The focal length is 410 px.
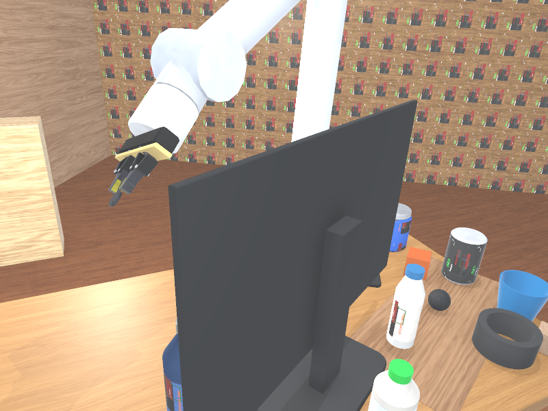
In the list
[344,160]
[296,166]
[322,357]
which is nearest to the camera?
[296,166]

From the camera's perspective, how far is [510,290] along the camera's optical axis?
769mm

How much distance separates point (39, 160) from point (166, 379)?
2107 millimetres

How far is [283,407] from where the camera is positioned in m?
0.585

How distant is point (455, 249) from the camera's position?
884mm

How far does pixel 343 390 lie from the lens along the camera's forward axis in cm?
61.8

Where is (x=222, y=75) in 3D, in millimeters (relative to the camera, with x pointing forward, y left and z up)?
(558, 71, 179)

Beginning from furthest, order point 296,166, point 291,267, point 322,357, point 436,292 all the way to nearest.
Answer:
point 436,292 > point 322,357 > point 291,267 > point 296,166

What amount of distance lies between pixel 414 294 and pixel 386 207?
6.00 inches

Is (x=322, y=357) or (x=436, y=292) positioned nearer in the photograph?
(x=322, y=357)

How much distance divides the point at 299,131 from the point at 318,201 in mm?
331

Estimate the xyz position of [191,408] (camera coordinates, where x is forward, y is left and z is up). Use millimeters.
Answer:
(378, 77, -189)

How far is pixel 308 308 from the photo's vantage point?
1.776 ft

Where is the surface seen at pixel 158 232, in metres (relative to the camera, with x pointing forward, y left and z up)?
(2.810, 0.798, -0.187)

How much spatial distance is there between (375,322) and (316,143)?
0.473 m

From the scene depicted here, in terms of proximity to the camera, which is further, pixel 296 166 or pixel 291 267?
pixel 291 267

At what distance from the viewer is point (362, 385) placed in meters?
0.627

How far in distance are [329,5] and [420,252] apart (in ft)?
1.841

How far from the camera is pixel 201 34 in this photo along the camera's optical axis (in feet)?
1.757

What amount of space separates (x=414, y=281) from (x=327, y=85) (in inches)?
14.81

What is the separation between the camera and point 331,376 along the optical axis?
62.0 centimetres

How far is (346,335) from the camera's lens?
0.741 meters

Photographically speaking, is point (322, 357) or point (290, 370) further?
point (322, 357)
